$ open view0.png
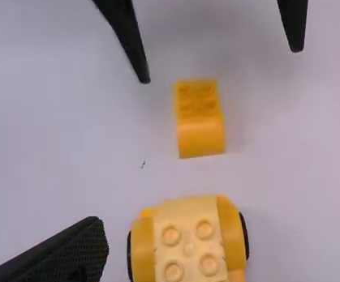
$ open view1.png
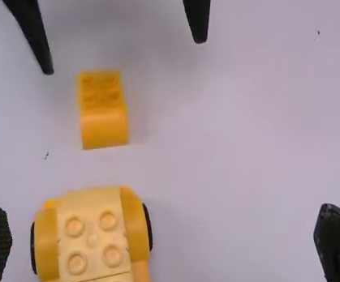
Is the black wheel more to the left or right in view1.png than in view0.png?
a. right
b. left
b.
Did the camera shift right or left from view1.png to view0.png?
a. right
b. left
b.
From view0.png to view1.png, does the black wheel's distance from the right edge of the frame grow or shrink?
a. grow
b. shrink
a.
